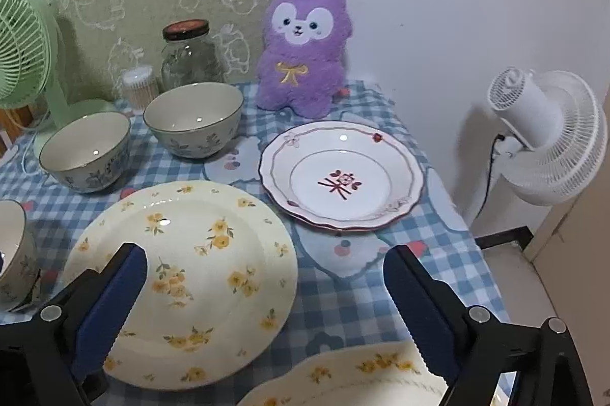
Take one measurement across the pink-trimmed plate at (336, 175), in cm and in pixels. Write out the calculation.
Real size ≈ 17.4 cm
Edges: (260, 158), (420, 192)
Size in pixels = √((420 − 260)² + (192 − 158)²) = 164 px
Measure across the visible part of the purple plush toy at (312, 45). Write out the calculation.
Real size ≈ 12.0 cm
Edges: (263, 38), (344, 50)
Size in pixels = √((344 − 263)² + (50 − 38)²) = 82 px
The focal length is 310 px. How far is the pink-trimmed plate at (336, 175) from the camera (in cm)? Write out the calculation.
Depth = focal length × real size ÷ size in pixels = 310 × 17.4 ÷ 164 = 32.9 cm
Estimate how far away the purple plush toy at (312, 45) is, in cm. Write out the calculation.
Depth = focal length × real size ÷ size in pixels = 310 × 12.0 ÷ 82 = 45.4 cm
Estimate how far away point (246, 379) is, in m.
0.190
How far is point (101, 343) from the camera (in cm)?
7.0
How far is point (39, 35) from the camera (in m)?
0.291
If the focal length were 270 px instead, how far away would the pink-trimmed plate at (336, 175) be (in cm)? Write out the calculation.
Depth = focal length × real size ÷ size in pixels = 270 × 17.4 ÷ 164 = 28.6 cm
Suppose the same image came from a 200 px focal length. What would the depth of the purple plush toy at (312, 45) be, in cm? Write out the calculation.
Depth = focal length × real size ÷ size in pixels = 200 × 12.0 ÷ 82 = 29.3 cm
